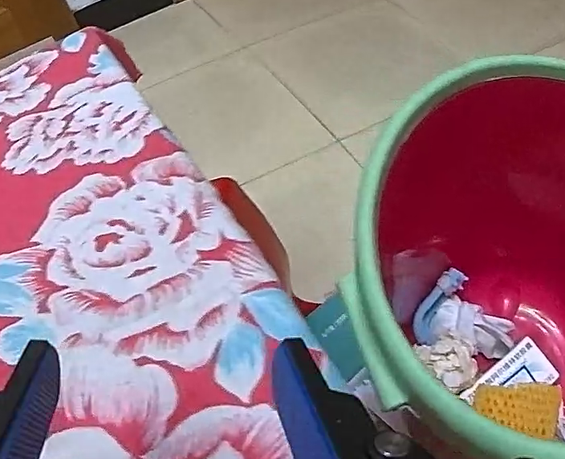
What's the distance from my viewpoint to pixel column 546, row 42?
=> 121.0 centimeters.
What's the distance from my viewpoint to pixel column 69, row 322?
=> 19.5 centimeters.
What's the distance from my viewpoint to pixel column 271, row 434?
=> 15.6 centimeters.
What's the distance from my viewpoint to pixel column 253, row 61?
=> 131.0 centimeters.
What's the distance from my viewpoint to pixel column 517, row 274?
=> 43.7 centimeters.
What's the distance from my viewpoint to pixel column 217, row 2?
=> 158.9 centimeters.
